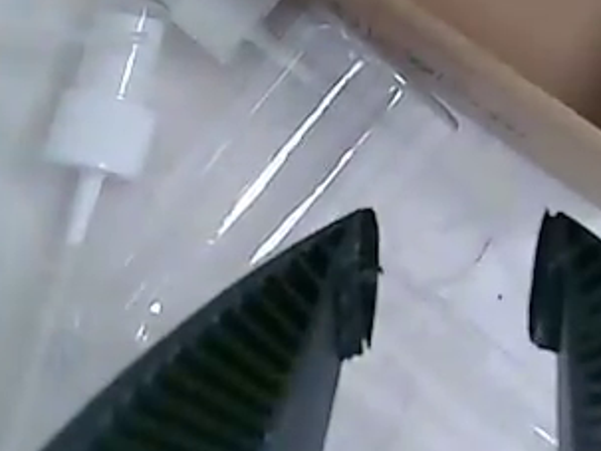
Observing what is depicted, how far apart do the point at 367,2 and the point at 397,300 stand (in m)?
0.077

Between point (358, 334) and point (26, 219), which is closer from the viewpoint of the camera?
point (358, 334)

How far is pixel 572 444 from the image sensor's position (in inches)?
3.60

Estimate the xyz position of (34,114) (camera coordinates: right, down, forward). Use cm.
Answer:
(-6.5, -2.8, 23.2)

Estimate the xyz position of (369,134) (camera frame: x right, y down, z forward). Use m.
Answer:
(0.017, -0.023, 0.225)

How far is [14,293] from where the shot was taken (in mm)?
230

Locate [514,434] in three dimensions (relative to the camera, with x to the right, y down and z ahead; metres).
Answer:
(0.052, 0.051, 0.219)

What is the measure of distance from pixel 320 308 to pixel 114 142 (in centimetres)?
12.3

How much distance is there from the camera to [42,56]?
23.3cm

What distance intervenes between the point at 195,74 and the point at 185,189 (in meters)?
0.029

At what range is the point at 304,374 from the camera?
0.112m

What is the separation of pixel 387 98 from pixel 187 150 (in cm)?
5.2

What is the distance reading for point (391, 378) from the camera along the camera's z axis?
0.222m

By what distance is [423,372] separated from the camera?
0.222m

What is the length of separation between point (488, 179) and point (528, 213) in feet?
0.043

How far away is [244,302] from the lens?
0.390 feet

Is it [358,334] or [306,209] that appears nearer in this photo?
[358,334]

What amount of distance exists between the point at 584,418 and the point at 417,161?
0.135 metres

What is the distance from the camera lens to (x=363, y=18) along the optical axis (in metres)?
0.195

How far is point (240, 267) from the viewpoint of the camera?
0.226 meters

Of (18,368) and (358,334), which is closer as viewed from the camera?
(358,334)
